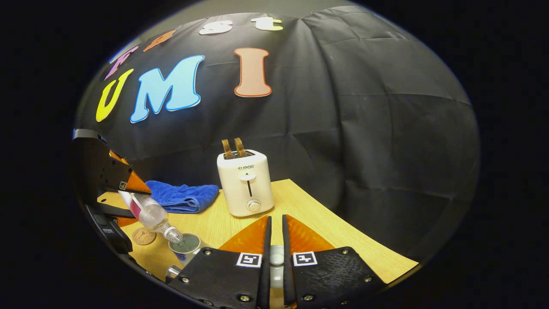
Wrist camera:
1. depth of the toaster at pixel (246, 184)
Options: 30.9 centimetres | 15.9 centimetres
30.9 centimetres
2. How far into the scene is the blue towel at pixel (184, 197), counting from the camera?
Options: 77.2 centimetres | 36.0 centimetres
36.0 centimetres
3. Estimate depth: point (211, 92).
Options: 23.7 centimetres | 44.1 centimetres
44.1 centimetres
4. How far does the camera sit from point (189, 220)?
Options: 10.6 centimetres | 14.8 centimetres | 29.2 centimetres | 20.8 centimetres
29.2 centimetres
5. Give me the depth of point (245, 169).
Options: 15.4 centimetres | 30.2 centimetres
30.2 centimetres
